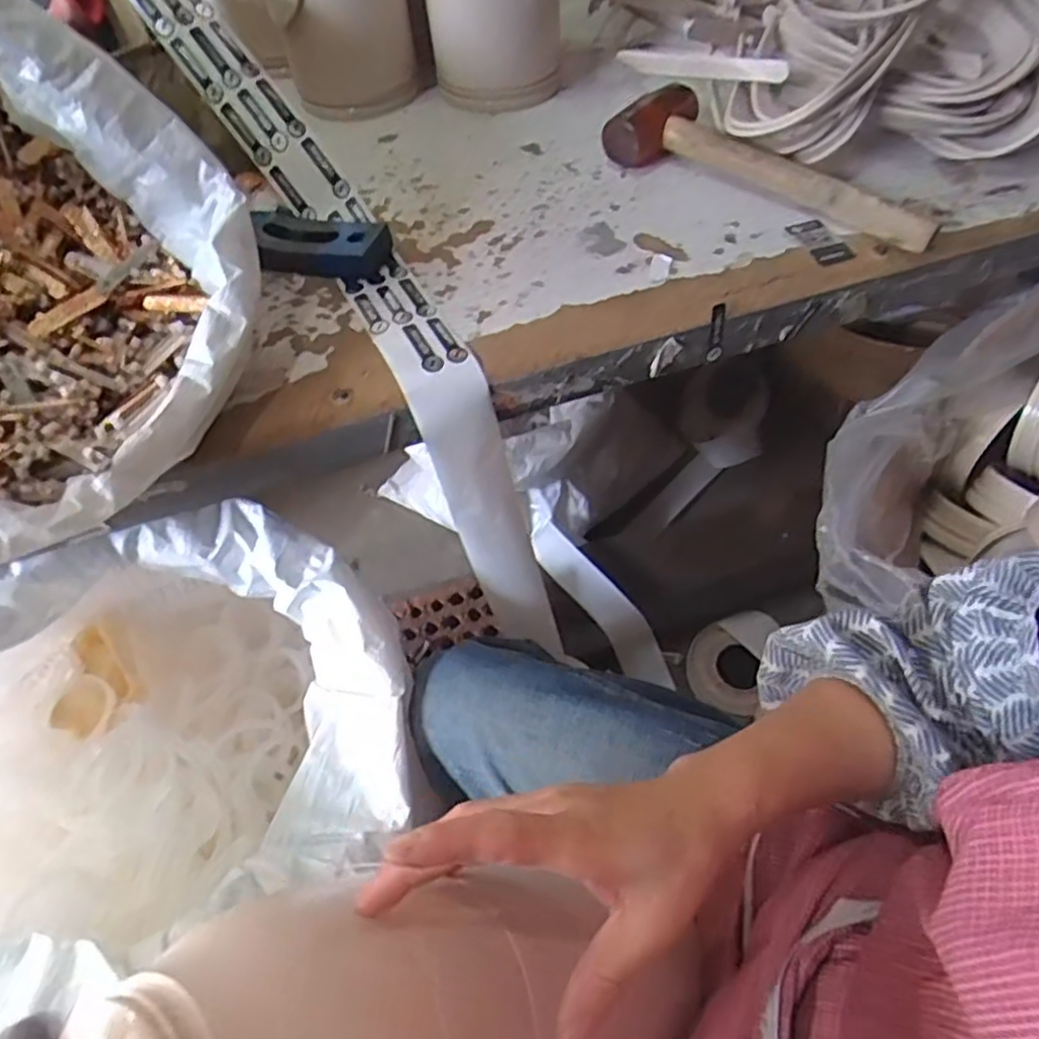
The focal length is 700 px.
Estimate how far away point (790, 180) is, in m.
0.566
